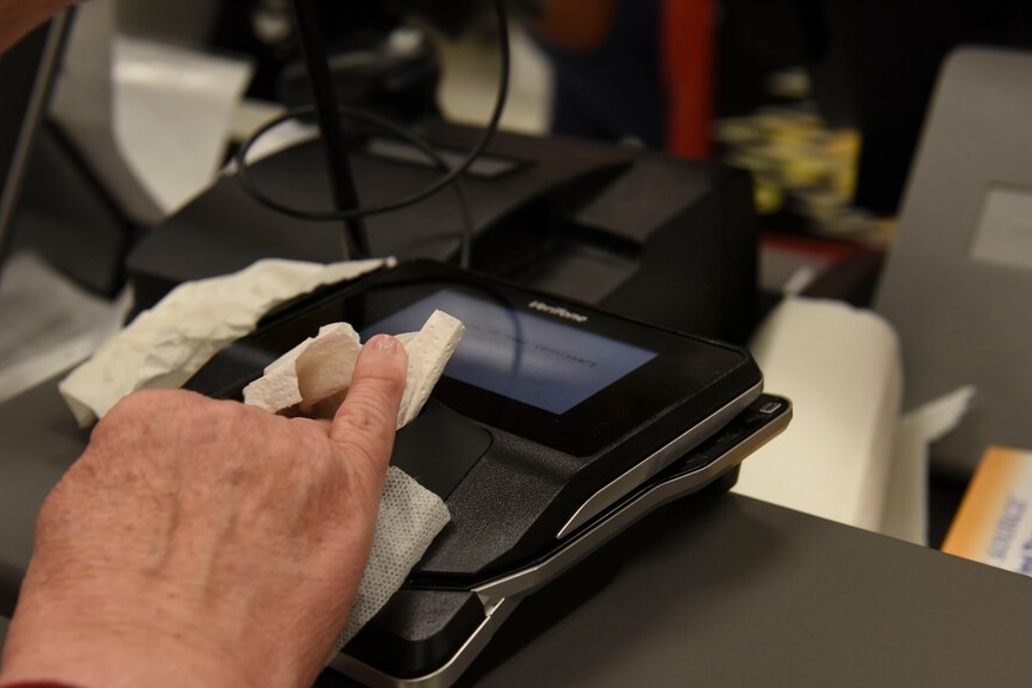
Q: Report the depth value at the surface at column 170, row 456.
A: 539 mm
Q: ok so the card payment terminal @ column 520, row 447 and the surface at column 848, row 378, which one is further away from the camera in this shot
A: The surface at column 848, row 378
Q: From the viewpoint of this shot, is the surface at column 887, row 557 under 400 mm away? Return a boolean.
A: False
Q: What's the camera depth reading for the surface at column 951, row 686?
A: 547 mm
